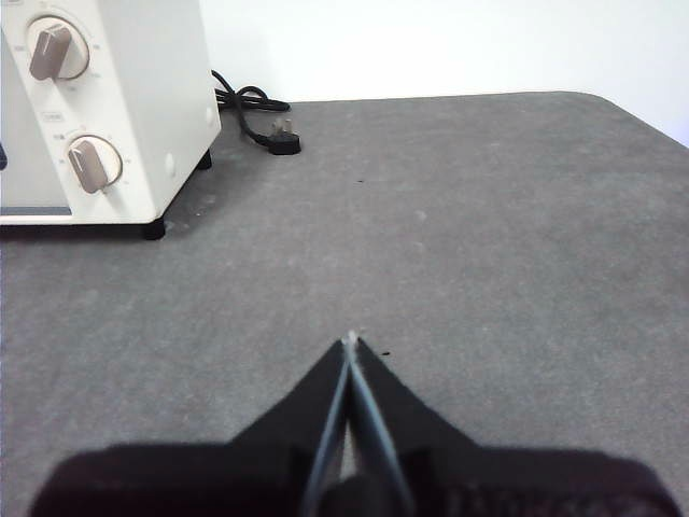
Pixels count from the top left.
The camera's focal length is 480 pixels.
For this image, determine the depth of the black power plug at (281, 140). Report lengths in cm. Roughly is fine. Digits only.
55
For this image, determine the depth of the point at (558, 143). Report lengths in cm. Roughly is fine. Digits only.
56
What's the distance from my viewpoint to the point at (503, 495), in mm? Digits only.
53
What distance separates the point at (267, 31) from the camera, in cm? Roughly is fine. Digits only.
67
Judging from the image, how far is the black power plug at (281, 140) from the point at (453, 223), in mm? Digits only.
241
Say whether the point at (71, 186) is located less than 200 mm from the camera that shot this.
no
